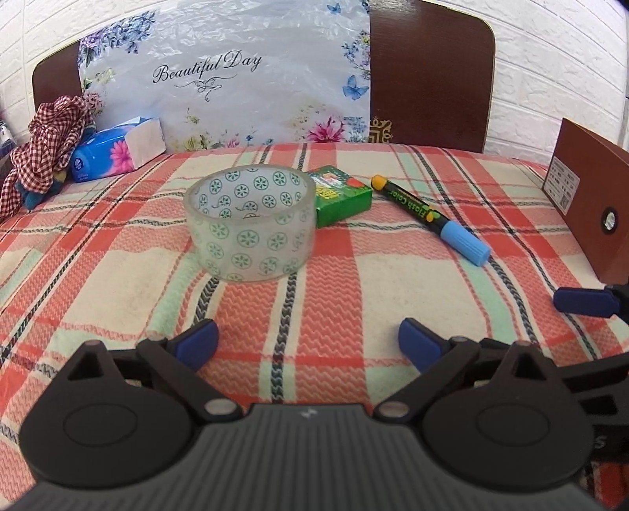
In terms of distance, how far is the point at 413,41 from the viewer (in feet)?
1.042

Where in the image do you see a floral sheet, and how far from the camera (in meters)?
(236, 83), 0.360 meters

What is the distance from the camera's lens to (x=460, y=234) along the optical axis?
0.199m

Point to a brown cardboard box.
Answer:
[590, 208]

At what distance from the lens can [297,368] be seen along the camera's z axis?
131 mm

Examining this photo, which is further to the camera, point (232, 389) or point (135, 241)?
point (135, 241)

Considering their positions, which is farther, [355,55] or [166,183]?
[355,55]

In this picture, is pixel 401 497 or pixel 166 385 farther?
pixel 166 385

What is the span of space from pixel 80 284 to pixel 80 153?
0.904ft

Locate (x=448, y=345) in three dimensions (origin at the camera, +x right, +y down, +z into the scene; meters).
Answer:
(0.052, 0.034, 0.094)

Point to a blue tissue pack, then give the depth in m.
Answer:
(118,151), 0.321 m

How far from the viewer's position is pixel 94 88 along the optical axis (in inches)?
13.21

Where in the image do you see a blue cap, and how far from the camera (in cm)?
[465,243], 19.3 cm

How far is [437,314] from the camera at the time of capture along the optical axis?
15.6 centimetres

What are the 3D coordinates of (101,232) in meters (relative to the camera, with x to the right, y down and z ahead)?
(-0.190, -0.020, 0.224)

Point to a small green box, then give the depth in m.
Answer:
(340,195), 0.228 m

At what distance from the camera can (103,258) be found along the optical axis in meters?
0.195

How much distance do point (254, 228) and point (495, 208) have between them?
9.81 inches

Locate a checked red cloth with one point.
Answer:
[47,146]

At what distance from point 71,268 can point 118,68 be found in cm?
35.2

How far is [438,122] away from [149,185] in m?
0.413

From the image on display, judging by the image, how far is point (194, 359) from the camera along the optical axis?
4.35 inches

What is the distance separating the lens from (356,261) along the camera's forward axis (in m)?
0.193
